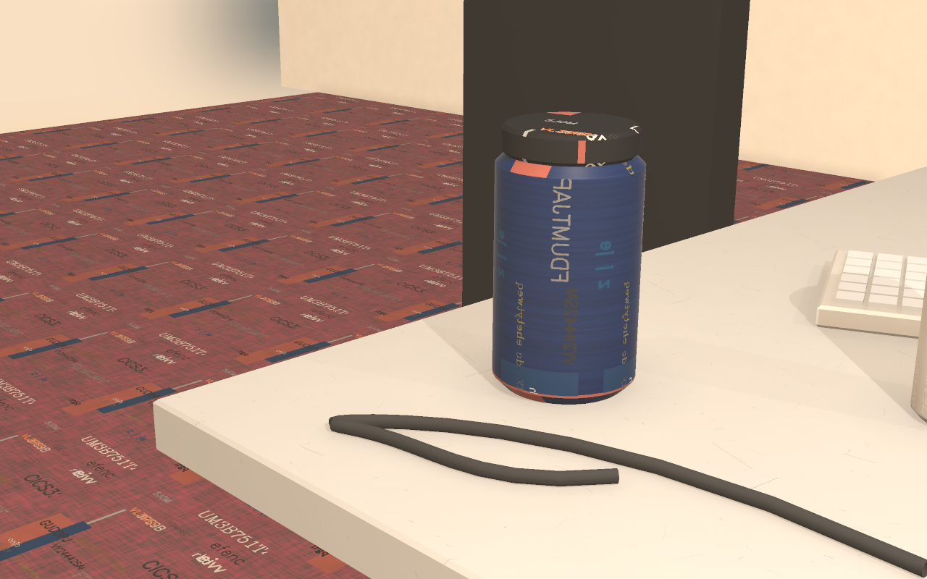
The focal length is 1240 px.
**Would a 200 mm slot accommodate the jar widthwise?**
Yes.

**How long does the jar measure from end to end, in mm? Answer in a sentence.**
It comes to about 149 mm.

